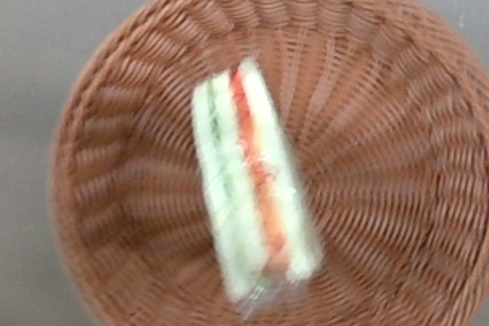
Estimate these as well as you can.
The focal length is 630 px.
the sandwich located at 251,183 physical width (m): 0.054
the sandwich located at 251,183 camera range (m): 0.347
